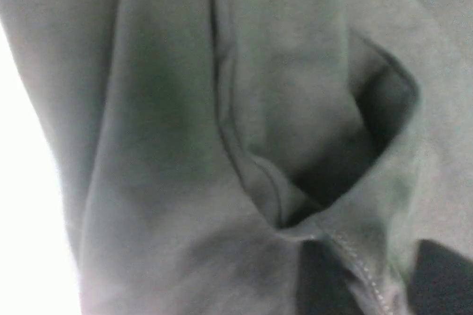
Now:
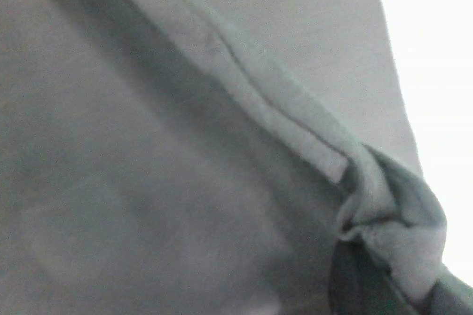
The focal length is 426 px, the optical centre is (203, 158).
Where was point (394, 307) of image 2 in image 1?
on the gripper
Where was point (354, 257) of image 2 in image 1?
on the gripper
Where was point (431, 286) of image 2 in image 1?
on the gripper
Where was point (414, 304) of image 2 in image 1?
on the gripper
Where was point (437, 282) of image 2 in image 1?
on the gripper
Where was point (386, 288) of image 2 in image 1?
on the gripper
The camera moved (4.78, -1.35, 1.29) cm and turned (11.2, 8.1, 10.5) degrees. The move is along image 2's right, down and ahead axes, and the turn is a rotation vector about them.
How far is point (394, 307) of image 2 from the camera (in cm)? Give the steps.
Match in image 1: it moves with the camera, so can't triangulate
Estimated depth ≈ 8.5 cm
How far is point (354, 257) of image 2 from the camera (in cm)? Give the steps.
Match in image 1: it moves with the camera, so can't triangulate
Estimated depth ≈ 10.8 cm
